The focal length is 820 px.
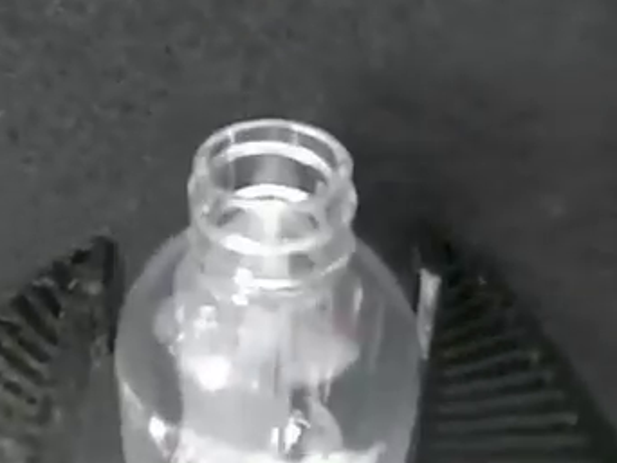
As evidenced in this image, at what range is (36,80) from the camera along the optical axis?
0.12 metres

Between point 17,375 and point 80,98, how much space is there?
44 mm

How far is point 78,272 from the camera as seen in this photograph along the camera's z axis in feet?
0.38

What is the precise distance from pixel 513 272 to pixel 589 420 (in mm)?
31

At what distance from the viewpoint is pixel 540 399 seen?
100mm

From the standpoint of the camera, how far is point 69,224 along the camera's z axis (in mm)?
138

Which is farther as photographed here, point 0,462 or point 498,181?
point 498,181

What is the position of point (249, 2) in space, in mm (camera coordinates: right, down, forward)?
(-7, -30, 106)

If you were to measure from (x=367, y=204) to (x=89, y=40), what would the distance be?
0.05 meters

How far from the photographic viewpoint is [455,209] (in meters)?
0.12

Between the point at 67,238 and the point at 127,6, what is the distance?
0.158 ft

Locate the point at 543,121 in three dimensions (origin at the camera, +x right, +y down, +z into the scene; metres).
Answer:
(0.030, -0.014, 0.109)

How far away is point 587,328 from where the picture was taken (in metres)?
0.13

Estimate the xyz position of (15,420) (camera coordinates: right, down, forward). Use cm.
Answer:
(-3.4, 2.2, 9.4)

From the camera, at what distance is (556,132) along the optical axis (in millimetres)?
109

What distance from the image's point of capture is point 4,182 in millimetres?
135

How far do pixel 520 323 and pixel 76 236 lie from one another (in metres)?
0.07

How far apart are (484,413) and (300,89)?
0.05 m

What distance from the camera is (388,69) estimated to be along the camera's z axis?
0.11 m
